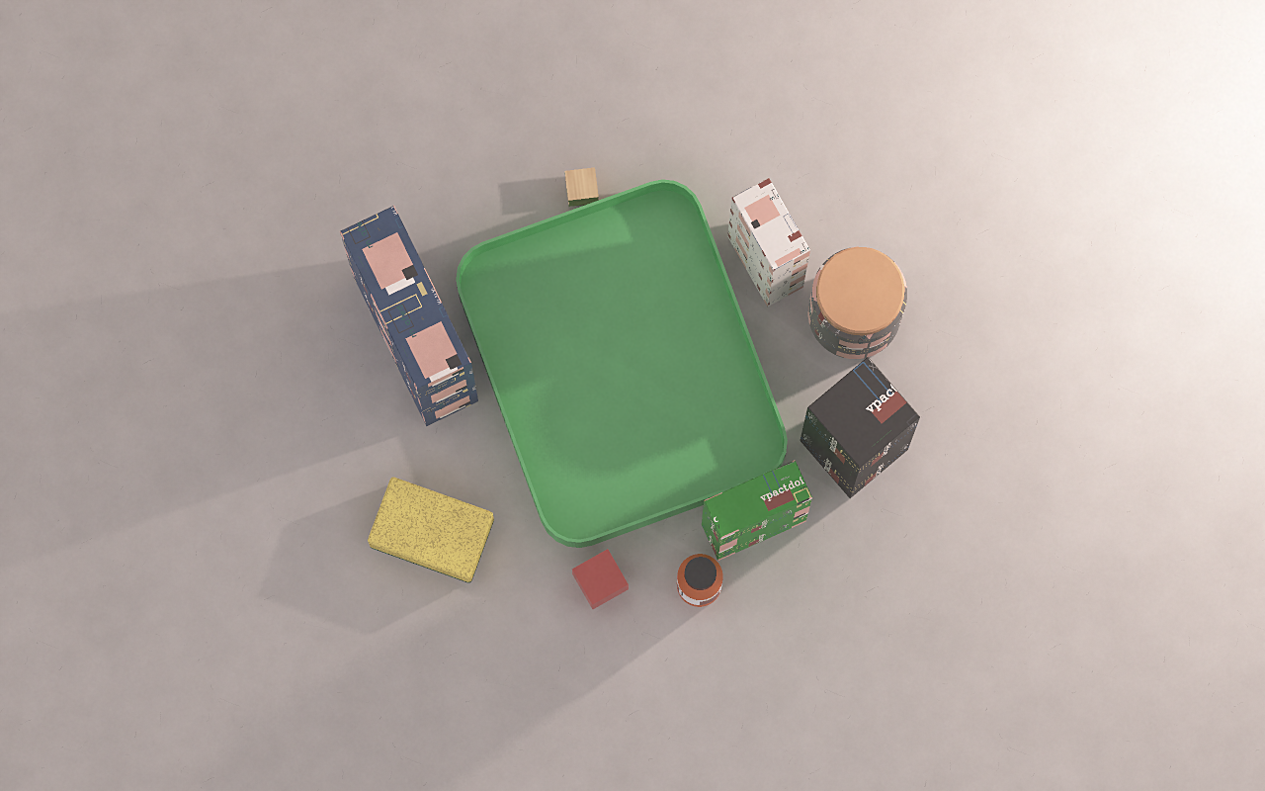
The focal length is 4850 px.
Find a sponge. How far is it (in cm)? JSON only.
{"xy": [431, 529], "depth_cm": 457.8}
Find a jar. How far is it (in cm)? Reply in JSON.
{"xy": [857, 303], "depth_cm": 452.3}
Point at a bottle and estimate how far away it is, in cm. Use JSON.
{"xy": [700, 579], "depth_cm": 452.1}
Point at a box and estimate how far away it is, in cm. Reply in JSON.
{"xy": [768, 241], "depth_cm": 447.3}
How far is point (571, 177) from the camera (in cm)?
464.3
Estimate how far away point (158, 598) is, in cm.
460.6
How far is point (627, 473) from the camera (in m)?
4.62
